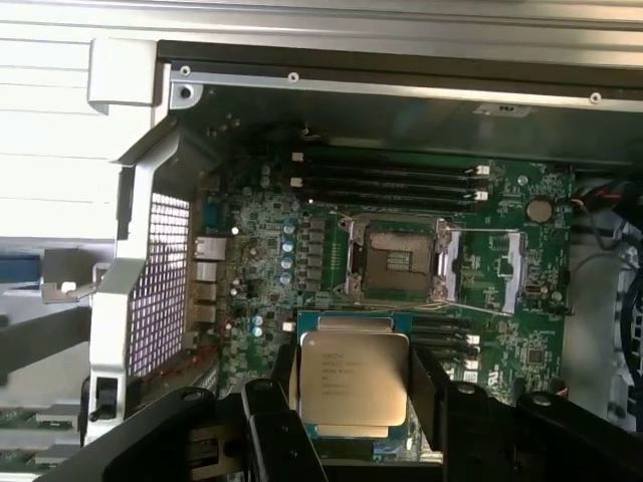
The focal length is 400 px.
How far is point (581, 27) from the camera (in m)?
0.353
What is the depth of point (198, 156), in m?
0.242
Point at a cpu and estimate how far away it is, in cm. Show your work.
Position in the image: (354, 390)
Edges: (347, 437), (352, 313)
Span in the image = √((352 - 347)² + (437 - 313)²) = 124 px
Physical span ≈ 4.5 cm
Depth = focal length · physical span / span in the image = 400 · 4.5 / 124 = 14.5 cm
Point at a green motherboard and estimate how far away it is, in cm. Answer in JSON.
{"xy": [522, 332], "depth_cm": 33.4}
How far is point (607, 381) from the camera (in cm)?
33.6
